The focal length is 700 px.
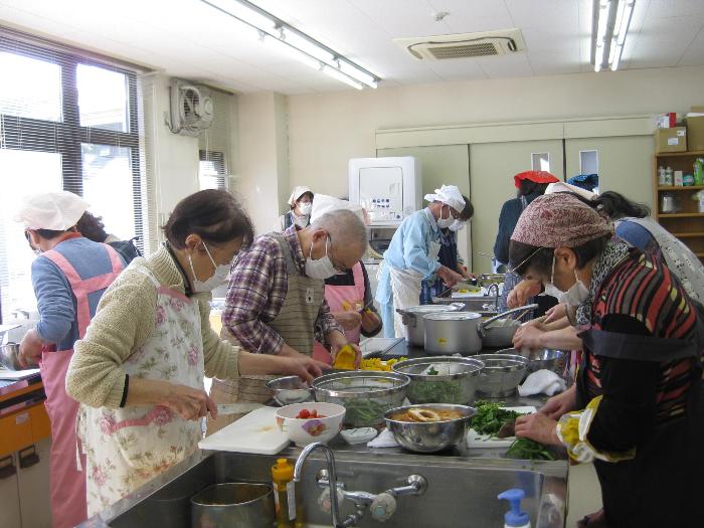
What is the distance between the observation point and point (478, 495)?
1603 mm

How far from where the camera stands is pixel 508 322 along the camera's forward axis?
9.86 ft

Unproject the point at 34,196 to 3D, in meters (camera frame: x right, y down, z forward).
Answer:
(-1.39, -0.30, 3.04)

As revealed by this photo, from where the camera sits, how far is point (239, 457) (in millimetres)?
1782

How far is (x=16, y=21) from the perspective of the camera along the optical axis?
4.45 meters

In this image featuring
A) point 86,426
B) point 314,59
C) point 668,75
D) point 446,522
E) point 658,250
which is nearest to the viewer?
point 446,522

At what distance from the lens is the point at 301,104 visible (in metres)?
7.64

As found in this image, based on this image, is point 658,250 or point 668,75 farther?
point 668,75

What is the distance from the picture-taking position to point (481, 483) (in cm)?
160

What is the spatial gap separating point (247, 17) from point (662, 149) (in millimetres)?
4154

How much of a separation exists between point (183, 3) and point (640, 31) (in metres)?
3.45

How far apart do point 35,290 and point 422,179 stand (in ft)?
16.3

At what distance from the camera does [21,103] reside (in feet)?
15.3

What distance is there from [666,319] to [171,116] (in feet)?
17.8

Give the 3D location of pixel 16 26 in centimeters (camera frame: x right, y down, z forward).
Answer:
(-219, -155, 455)

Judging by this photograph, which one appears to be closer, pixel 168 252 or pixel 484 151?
pixel 168 252

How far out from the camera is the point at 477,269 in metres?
7.35

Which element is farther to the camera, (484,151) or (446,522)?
(484,151)

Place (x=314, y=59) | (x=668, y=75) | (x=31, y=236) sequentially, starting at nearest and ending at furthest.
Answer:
(x=31, y=236)
(x=314, y=59)
(x=668, y=75)

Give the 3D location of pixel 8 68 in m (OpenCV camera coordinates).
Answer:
(-2.27, -1.29, 4.60)

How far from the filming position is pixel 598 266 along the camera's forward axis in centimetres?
153

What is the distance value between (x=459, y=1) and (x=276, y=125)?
3414 millimetres

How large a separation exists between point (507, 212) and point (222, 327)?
2.36m
